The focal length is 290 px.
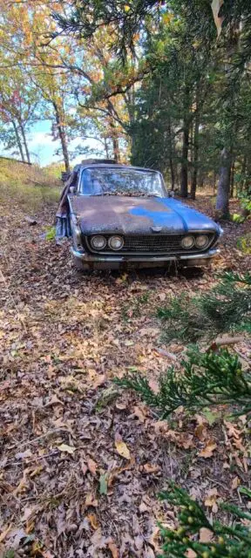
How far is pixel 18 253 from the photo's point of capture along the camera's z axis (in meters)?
5.83

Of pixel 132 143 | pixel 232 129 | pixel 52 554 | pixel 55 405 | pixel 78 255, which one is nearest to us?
pixel 52 554

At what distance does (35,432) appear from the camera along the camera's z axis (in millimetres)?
2248

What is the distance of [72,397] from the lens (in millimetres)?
2547

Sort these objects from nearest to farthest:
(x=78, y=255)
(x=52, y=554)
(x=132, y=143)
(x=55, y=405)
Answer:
1. (x=52, y=554)
2. (x=55, y=405)
3. (x=78, y=255)
4. (x=132, y=143)

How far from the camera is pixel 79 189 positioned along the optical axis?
525 cm

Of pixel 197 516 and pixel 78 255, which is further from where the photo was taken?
pixel 78 255

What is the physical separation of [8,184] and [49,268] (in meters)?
9.44

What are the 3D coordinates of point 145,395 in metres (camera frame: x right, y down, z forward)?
(0.07, 0.44, 1.10)

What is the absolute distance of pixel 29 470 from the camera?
198cm

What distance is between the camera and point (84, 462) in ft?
6.63

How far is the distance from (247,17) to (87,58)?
49.4ft

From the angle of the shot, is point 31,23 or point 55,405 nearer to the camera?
point 55,405

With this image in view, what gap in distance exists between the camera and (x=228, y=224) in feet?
27.6

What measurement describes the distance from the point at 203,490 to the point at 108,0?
3.08 meters

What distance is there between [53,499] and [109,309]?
7.28 ft

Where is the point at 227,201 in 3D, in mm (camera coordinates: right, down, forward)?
(2978, -2263, 8562)

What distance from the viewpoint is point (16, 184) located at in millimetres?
12914

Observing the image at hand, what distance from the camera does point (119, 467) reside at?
79.0 inches

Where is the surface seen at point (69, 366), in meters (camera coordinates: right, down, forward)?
(-0.56, 0.87, 2.89)

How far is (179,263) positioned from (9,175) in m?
13.2

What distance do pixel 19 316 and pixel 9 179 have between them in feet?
40.2

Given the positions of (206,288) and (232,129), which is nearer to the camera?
(232,129)
